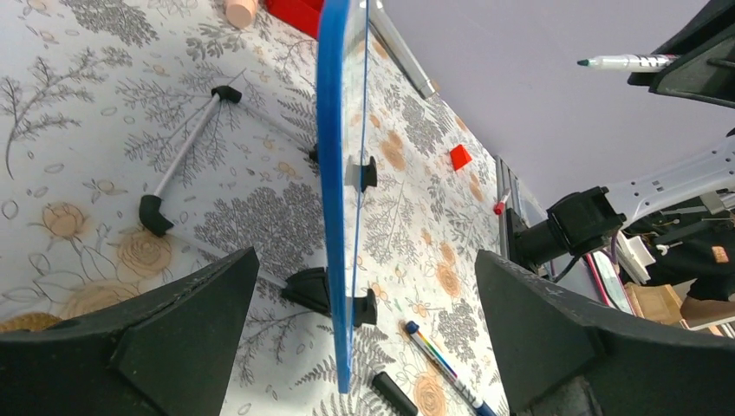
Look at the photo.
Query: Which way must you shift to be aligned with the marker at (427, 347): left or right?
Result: right
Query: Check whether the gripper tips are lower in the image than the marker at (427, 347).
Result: no
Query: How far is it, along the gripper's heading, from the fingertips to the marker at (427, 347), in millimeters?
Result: 36
